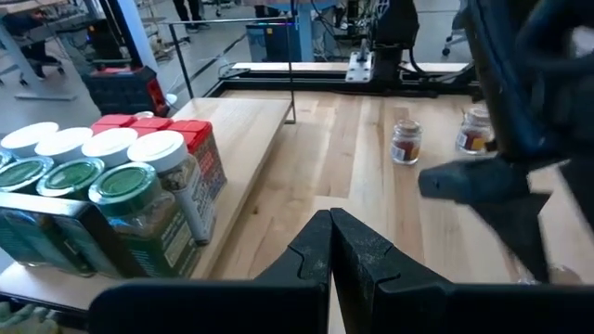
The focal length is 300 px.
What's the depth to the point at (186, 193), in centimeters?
It's about 24.9 cm away.

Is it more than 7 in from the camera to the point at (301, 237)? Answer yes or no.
no

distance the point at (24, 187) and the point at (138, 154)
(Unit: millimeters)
Straight line: 78 mm.

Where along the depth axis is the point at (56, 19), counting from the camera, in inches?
132.2 in, roughly.

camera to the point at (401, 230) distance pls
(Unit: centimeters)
Maybe 34.7 cm.

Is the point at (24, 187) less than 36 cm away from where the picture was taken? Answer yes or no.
yes

